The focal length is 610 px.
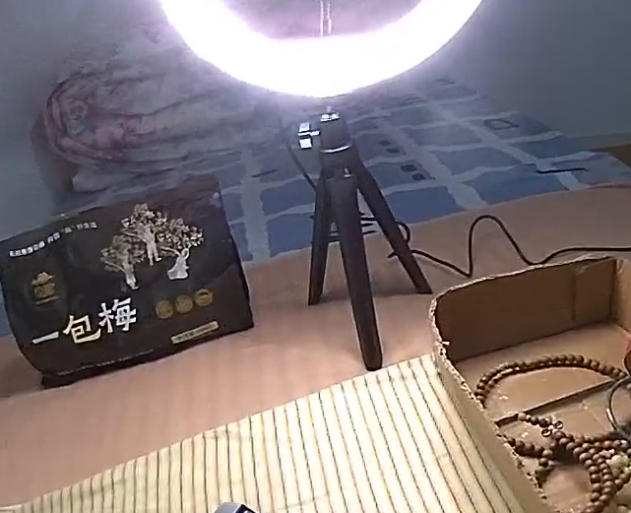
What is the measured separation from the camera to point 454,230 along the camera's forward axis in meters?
0.68

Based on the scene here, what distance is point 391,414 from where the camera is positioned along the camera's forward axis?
420mm

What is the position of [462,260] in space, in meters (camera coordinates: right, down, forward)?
(0.150, 0.003, 0.612)

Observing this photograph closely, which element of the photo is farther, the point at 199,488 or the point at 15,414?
the point at 15,414

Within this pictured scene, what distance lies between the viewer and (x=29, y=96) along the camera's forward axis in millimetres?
1117

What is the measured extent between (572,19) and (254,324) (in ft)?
5.24

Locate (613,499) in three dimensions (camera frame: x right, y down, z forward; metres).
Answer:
(0.166, 0.139, 0.295)

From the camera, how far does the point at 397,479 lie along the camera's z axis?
1.196ft

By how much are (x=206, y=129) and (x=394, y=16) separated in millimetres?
850

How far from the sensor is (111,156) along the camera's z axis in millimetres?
1189

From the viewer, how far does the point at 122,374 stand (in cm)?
55.2

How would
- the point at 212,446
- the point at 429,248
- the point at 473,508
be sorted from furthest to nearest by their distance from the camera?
the point at 429,248 → the point at 212,446 → the point at 473,508

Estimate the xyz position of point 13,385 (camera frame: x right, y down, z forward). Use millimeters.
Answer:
(-326, 116, 572)

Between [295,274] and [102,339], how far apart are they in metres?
0.22

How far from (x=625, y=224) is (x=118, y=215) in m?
0.53

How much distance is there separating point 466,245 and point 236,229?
334mm

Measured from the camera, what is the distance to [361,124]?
124.8 cm

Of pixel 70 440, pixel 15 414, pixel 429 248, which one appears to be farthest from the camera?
pixel 429 248

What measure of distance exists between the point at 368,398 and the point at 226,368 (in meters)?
0.14

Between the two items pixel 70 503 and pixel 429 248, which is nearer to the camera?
pixel 70 503

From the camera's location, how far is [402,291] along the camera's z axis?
1.916 feet

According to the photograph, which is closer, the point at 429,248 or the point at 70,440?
the point at 70,440

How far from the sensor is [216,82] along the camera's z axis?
1184 millimetres
